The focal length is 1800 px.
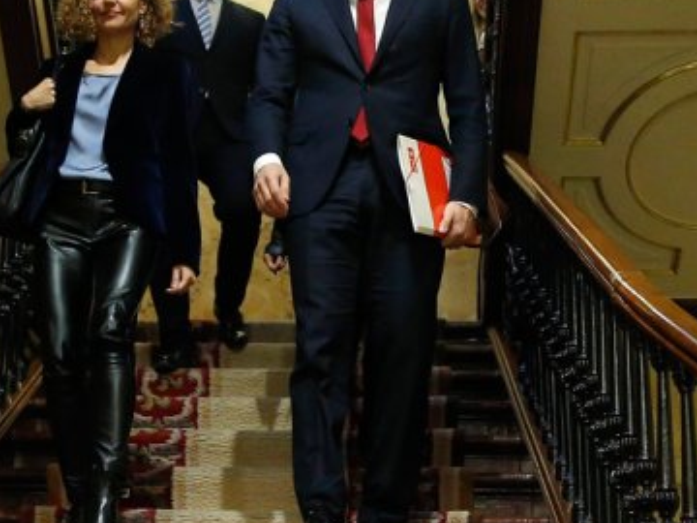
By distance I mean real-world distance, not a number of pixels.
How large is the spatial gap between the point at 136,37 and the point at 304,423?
40.5 inches

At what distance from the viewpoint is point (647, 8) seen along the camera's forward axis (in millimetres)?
5936

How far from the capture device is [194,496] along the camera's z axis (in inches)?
173

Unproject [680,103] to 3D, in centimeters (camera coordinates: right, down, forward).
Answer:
(113, -54, 621)

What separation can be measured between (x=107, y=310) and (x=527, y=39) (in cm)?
244

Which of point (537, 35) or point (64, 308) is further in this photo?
point (537, 35)

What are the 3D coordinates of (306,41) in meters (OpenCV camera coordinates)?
(-0.09, -0.50, 4.06)

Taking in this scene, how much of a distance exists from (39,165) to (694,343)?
61.5 inches

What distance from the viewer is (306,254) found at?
386 cm

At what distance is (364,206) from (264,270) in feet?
11.3

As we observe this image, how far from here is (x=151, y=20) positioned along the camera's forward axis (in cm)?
418

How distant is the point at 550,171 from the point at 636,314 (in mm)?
2779

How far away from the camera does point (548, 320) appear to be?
4.66 meters

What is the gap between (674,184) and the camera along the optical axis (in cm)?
642

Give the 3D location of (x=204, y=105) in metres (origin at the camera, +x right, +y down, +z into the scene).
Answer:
(-0.44, -0.47, 5.42)

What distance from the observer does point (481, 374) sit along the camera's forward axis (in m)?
5.47

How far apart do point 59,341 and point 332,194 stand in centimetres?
67

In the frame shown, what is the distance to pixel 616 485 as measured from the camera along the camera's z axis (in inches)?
144

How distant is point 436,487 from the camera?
4.49 meters
